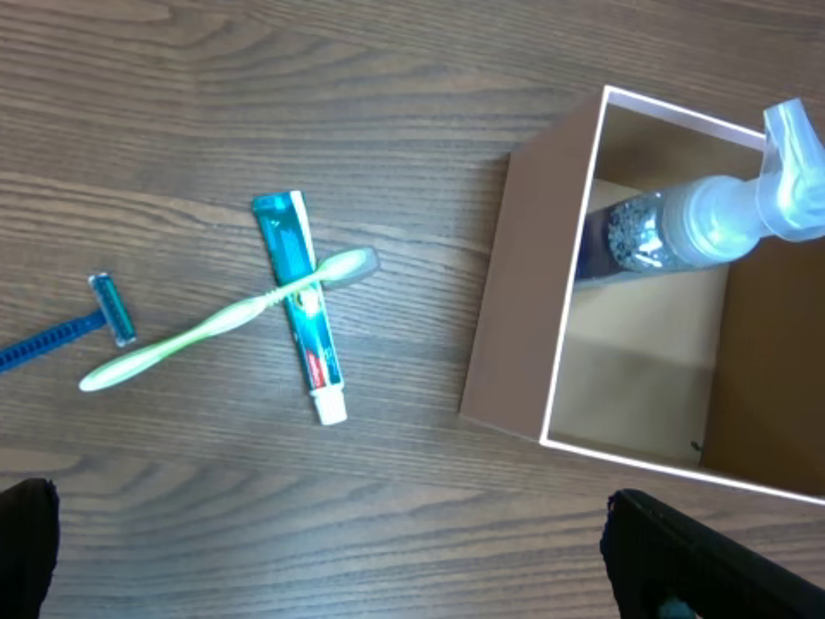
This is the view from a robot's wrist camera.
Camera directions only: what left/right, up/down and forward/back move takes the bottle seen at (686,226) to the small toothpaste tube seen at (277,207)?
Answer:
7.8 inches left, 1.0 inches up, 3.8 inches forward
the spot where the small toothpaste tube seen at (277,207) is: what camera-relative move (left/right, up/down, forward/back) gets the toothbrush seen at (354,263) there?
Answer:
1.9 inches left, 1.4 inches up, 0.3 inches forward
